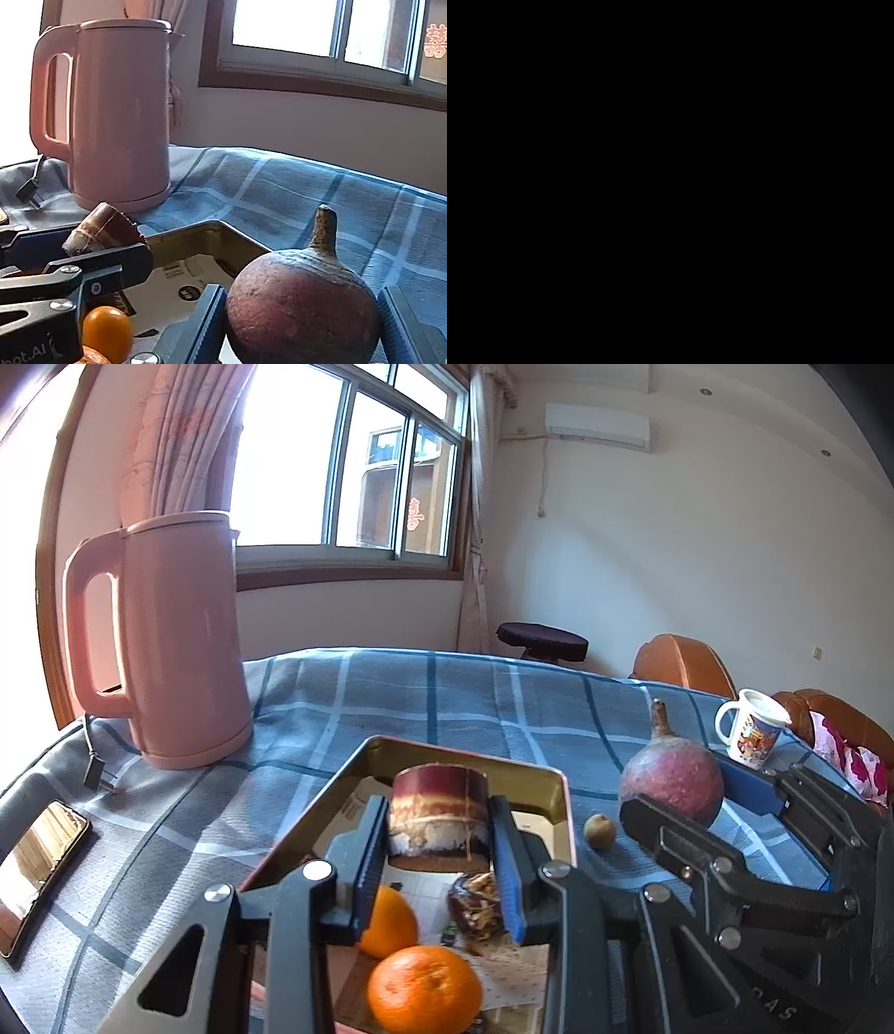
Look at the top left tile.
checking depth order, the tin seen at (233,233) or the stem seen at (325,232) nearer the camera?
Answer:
Going with the stem.
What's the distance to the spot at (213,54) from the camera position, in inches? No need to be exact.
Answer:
I'd estimate 45 in.
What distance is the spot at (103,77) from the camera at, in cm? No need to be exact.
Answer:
Estimated at 38 cm.
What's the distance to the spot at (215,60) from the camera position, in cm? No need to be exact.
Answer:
About 116 cm from the camera.
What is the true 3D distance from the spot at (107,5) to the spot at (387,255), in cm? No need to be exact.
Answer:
Estimated: 104 cm.
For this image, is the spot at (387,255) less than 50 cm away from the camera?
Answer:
yes
